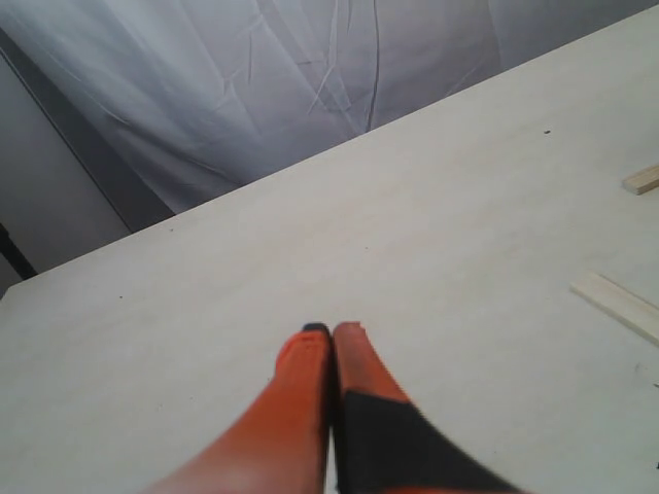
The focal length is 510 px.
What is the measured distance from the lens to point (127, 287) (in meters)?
0.580

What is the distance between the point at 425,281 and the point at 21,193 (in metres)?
0.945

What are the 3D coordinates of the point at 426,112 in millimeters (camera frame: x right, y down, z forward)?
(131, -147, 669)

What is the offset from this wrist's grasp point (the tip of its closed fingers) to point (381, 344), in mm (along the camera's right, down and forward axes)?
(37, 54, 243)

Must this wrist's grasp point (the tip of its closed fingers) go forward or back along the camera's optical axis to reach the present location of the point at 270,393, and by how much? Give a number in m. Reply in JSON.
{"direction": "back", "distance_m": 0.035}

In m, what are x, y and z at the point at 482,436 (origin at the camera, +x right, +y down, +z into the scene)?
(0.085, 0.116, 0.279)

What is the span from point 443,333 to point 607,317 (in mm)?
100

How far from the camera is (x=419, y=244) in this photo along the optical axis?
44.1cm

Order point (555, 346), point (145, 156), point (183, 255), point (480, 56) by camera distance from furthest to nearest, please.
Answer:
point (145, 156) > point (480, 56) > point (183, 255) > point (555, 346)

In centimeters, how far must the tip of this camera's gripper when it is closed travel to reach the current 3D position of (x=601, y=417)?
21.2

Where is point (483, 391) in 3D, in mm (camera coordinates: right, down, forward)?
(92, 99, 301)

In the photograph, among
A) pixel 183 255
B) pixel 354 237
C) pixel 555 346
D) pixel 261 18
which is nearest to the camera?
pixel 555 346

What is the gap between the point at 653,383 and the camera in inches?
10.57

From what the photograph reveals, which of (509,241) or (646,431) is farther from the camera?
(509,241)

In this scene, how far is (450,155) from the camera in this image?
55.1cm

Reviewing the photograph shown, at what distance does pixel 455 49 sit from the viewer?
2.607ft

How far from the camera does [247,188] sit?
0.685 m

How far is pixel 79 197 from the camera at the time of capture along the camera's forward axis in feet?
3.610

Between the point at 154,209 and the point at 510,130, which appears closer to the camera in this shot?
the point at 510,130

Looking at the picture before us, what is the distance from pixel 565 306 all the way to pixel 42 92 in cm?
98.1

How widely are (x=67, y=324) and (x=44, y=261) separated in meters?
0.625

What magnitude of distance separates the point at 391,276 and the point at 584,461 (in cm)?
19.9

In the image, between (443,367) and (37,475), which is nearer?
(443,367)

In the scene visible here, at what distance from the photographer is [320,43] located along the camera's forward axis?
76.6 centimetres

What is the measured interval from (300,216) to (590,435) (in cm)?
36.6

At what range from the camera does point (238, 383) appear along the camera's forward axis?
1.267 ft

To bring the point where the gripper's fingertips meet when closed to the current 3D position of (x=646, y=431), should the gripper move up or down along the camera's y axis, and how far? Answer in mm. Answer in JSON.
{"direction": "down", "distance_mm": 70}
